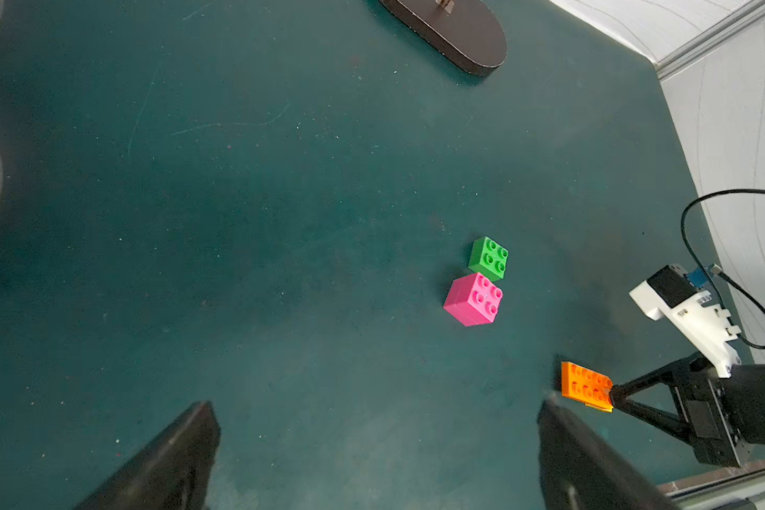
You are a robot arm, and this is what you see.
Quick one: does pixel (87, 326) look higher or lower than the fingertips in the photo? Higher.
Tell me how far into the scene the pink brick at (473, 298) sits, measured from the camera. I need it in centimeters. About 31.0 cm.
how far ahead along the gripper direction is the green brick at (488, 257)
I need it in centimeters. About 24.3 cm.
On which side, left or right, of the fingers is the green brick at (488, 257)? Right.
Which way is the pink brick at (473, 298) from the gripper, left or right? Right.
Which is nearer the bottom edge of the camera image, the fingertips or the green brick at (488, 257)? The fingertips.
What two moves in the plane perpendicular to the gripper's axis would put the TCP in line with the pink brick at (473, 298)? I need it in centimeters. 8.1 cm right and 10.6 cm down.
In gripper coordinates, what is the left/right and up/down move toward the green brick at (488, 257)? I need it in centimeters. 10.8 cm right and 10.0 cm down.
